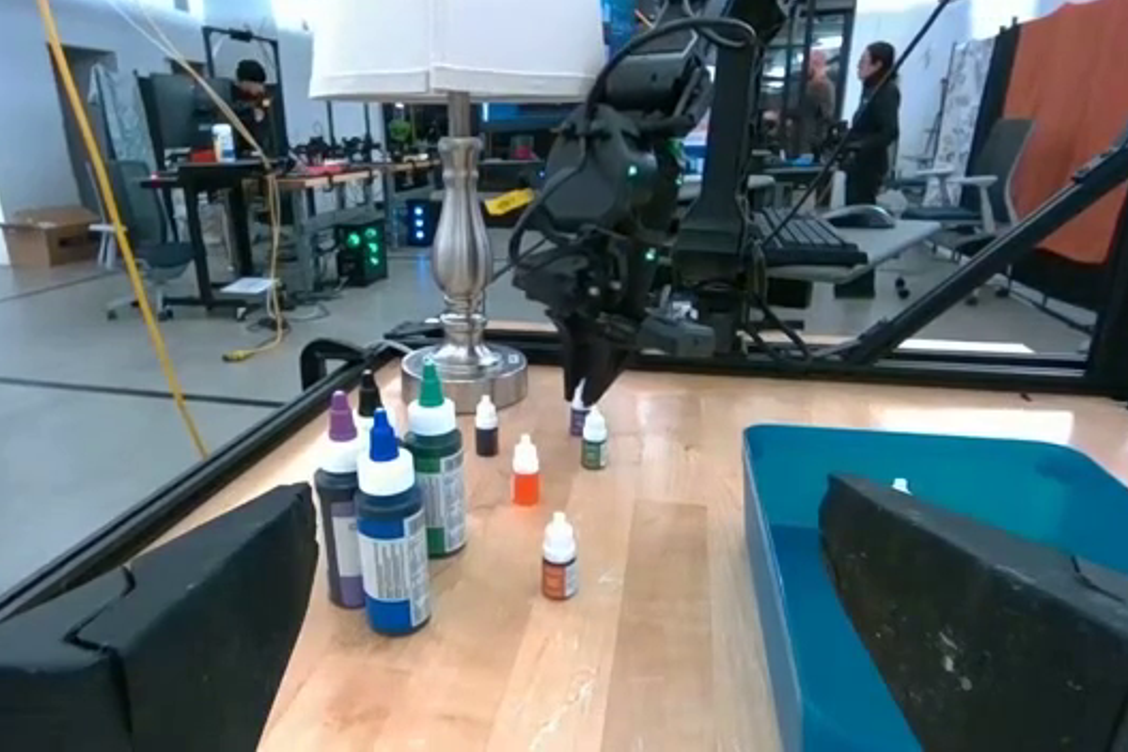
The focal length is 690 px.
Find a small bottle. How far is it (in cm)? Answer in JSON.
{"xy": [558, 550], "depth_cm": 38.1}
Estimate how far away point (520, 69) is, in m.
0.50
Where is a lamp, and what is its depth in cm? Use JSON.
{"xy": [458, 45], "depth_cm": 47.3}
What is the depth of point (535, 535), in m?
0.44
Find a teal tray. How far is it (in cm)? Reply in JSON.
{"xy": [1028, 486], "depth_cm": 39.0}
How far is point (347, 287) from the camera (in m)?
4.47
